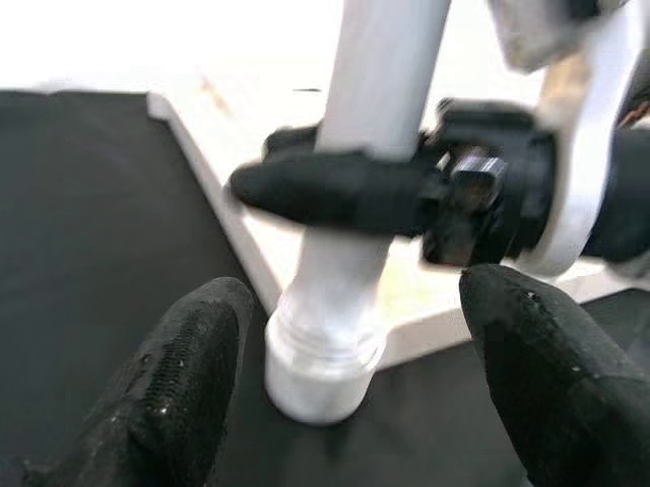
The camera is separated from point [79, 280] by 0.253 m.
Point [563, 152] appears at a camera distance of 0.115 m.
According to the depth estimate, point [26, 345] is 0.208 m from the camera.
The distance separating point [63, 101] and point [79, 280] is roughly 0.355 m.
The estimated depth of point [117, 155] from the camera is 0.399 m.
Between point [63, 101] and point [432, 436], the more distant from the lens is point [63, 101].
